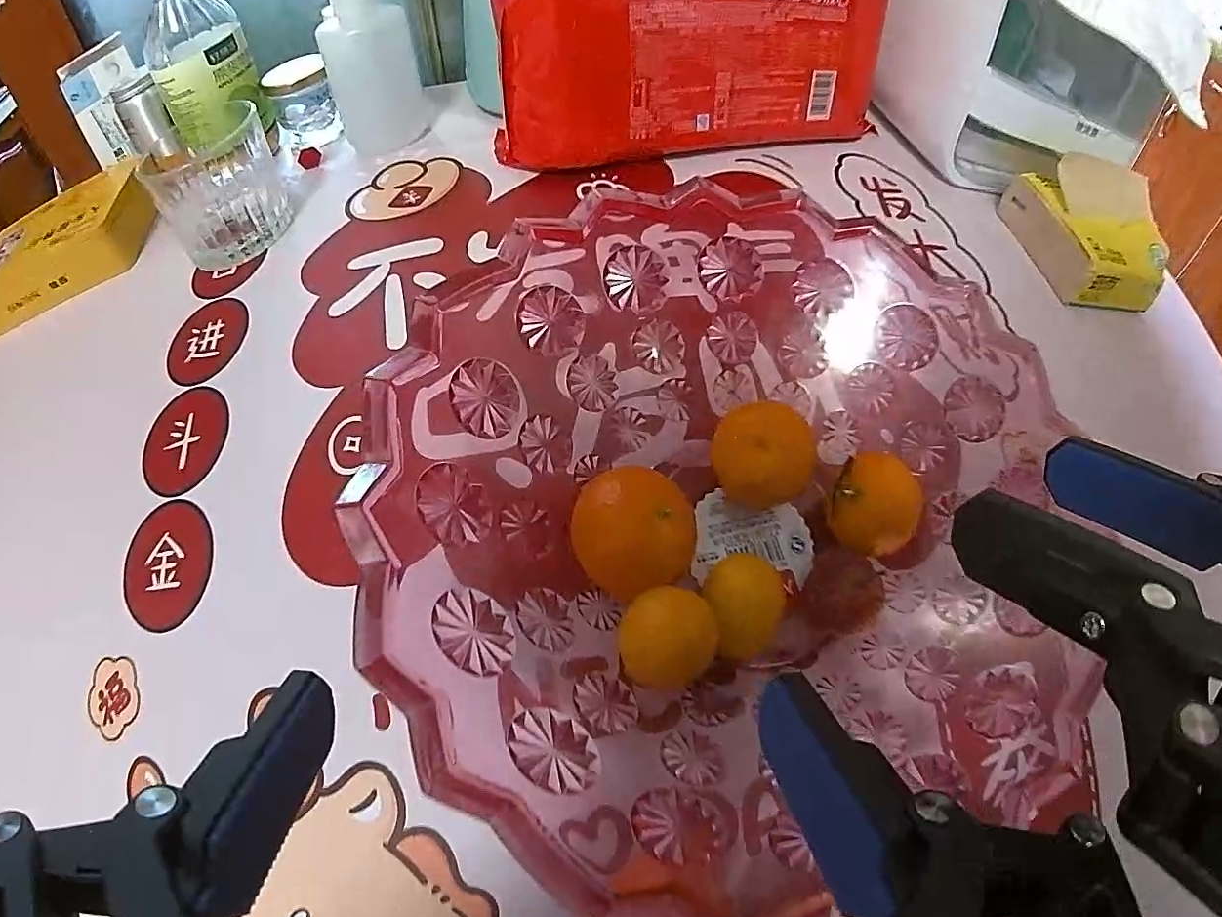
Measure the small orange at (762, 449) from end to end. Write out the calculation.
Real span ≈ 3.9 cm
Edges: (748, 403), (779, 502)
Span in the image = √((779 − 748)² + (502 − 403)²) = 104 px
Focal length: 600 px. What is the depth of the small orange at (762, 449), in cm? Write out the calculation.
Depth = focal length × real span ÷ span in the image = 600 × 3.9 ÷ 104 = 22.5 cm
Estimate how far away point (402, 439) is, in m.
0.184
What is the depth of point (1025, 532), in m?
0.083
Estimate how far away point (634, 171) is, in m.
0.333
